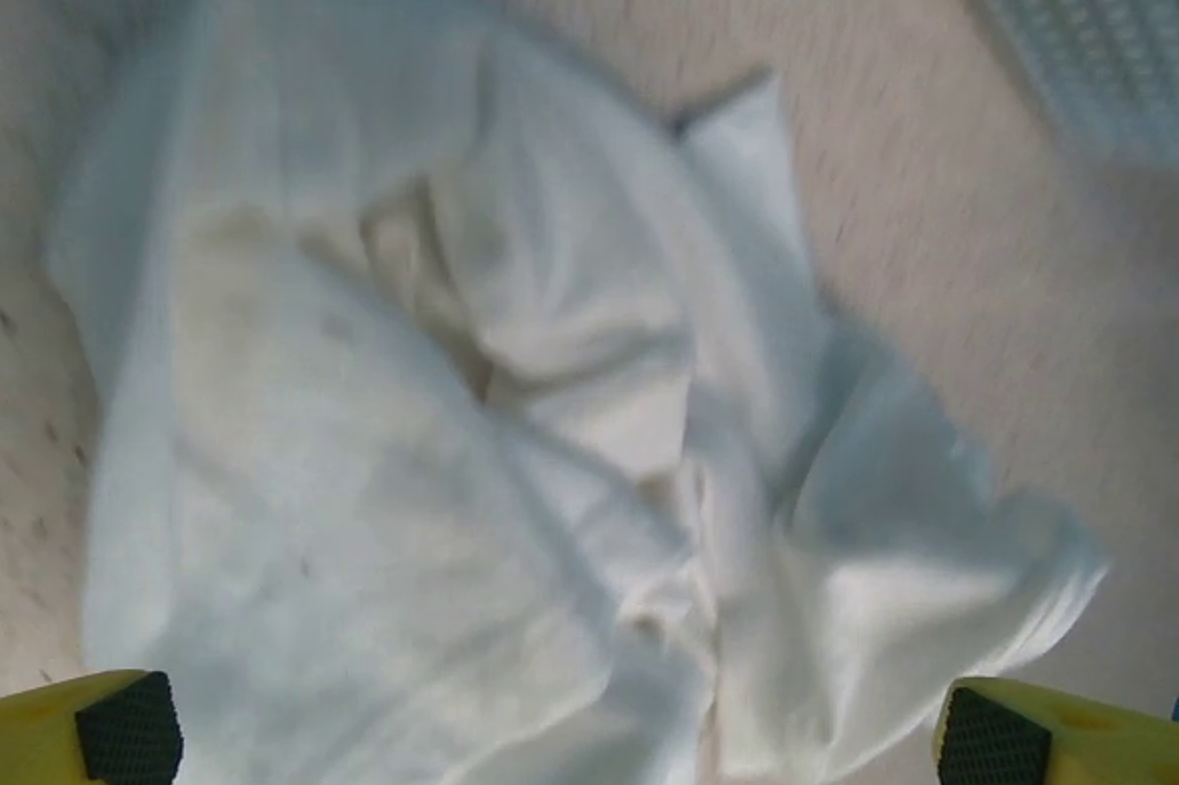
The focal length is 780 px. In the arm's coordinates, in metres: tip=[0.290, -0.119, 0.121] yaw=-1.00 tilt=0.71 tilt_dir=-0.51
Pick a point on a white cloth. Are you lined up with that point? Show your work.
White cloth: pixel (502, 628)
Spot straight below the gripper: (264, 511)
Error right in the image ≈ 0.036 m
Error up in the image ≈ -0.022 m
Image right, in the arm's axes = (cos(yaw), sin(yaw)) = (cos(-1.00), sin(-1.00)) = (0.540, -0.841)
Image up, in the arm's axes = (-sin(yaw), cos(yaw)) = (0.841, 0.540)
Move = error right × image right + error up × image up = 0.036 × (0.540, -0.841) + (-0.022) × (0.841, 0.540) = (0.001, -0.042) m
Goal = tip + move = (0.290, -0.119) + (0.001, -0.042) = (0.291, -0.161) m
Distance to move = √(0.001² + (-0.042)²) = 0.042 m
Lined up (within 0.02 m)? 0.042 ≥ 0.02, so no
